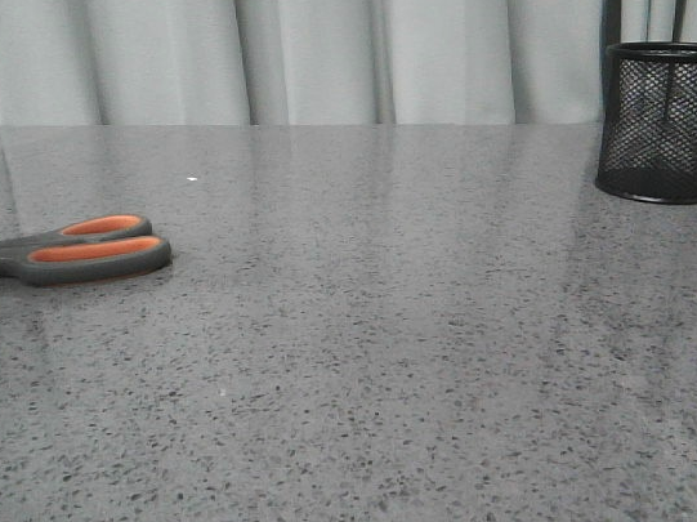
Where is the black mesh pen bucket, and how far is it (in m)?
(669, 145), 0.411 m
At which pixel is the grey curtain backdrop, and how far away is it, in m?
(181, 44), 0.639 m
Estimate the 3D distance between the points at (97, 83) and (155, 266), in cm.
45.7
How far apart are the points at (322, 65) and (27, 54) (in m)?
0.30
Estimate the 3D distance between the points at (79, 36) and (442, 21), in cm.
37.0
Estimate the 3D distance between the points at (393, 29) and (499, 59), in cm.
11.5
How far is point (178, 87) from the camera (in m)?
0.70
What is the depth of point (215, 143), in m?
0.68
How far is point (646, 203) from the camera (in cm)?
42.8
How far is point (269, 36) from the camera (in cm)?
68.3
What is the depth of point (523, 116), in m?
0.72
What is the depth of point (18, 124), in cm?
66.9
